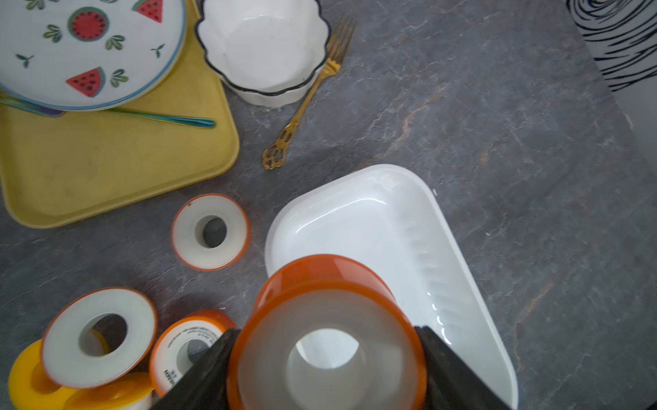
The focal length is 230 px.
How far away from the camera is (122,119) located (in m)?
0.253

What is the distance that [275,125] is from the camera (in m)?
0.276

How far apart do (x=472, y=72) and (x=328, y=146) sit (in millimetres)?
236

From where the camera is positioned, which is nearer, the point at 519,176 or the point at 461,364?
the point at 461,364

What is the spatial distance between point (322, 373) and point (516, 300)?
30.0cm

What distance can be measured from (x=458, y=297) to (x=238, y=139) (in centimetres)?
27.7

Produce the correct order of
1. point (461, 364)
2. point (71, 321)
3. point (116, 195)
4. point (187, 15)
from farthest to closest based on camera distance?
point (187, 15) → point (116, 195) → point (71, 321) → point (461, 364)

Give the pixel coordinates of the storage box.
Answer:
[444, 248]

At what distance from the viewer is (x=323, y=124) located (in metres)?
0.284

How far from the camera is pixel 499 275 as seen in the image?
0.927 feet

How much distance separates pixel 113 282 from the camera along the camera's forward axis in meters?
0.232

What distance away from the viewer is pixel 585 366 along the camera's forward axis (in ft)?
0.908

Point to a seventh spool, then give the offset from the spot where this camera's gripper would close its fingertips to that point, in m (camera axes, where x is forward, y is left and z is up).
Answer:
(184, 230), offset (0.128, 0.138, 0.029)

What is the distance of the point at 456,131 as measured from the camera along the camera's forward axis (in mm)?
307

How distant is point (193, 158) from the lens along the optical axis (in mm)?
256

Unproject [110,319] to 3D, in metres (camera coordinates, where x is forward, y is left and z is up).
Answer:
(0.227, 0.214, -0.104)

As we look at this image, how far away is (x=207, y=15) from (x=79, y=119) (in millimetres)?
173

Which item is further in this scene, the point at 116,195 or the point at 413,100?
the point at 413,100

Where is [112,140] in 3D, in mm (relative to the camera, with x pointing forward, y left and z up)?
(248, 232, 68)
